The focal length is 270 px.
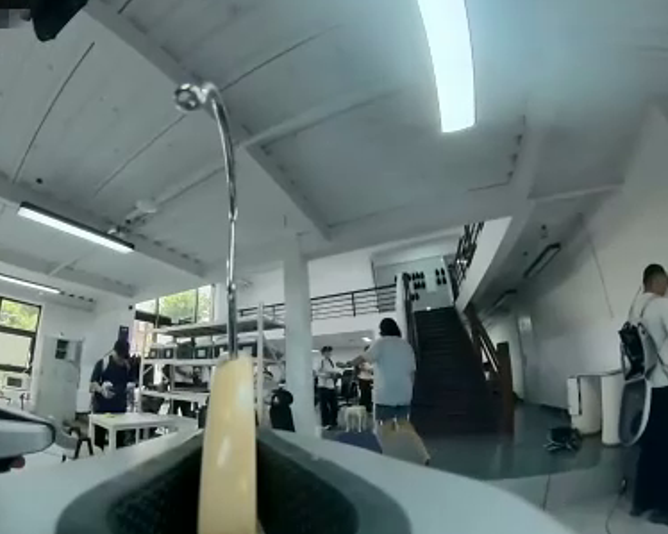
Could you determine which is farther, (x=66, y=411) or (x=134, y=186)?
(x=66, y=411)

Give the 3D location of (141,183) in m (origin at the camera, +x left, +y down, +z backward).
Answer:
(1.561, -0.776, -1.868)

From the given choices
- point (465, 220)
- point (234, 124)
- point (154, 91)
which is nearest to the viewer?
point (154, 91)

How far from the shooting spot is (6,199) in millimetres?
1179

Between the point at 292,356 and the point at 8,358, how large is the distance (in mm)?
5689

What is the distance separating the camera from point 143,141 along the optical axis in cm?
151.3

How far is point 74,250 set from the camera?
8.116ft

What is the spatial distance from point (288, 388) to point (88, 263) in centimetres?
341.1

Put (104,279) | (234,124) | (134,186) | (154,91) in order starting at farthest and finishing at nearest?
(104,279)
(134,186)
(234,124)
(154,91)

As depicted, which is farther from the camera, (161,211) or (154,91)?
(161,211)

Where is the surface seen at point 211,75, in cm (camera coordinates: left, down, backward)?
(60.3, -111.3, -127.7)

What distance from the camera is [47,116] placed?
101.0 cm

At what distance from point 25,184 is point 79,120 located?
1.086m

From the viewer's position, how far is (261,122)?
5.481ft

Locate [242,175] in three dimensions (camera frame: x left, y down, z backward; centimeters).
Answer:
(71.9, -77.2, -210.9)

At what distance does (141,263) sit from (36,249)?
1.558 metres

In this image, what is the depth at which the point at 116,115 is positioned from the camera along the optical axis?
125.3cm

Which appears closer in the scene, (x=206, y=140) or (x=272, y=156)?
(x=206, y=140)

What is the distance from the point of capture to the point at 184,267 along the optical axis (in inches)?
125.22

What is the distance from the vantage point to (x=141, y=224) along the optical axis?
238.6cm

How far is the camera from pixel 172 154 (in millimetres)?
1703

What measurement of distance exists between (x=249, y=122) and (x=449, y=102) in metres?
1.175

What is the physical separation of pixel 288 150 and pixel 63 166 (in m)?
1.834
